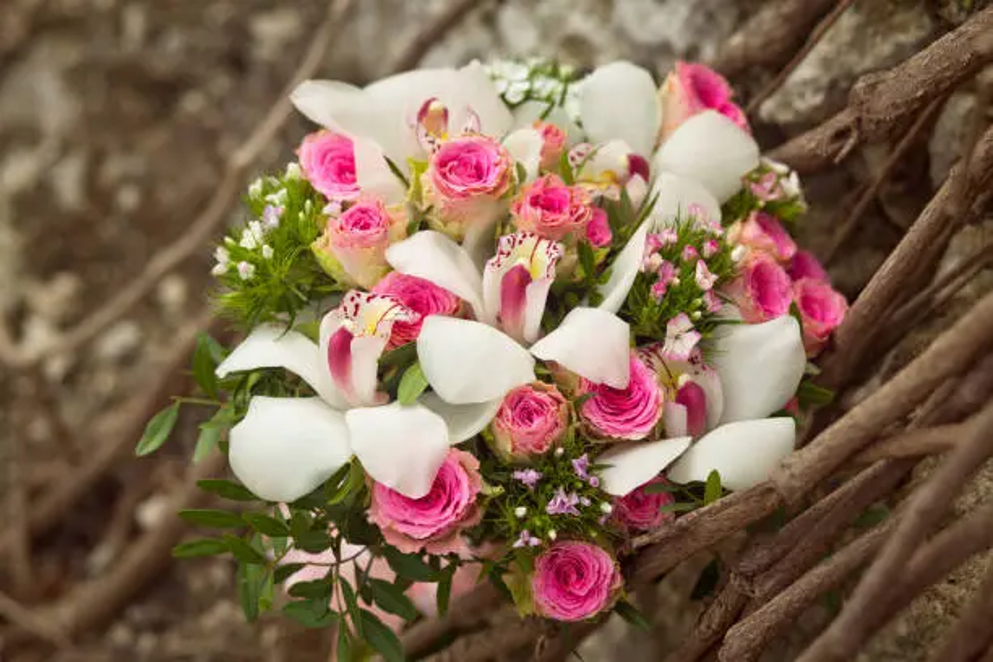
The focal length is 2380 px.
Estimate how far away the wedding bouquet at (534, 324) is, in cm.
106.9
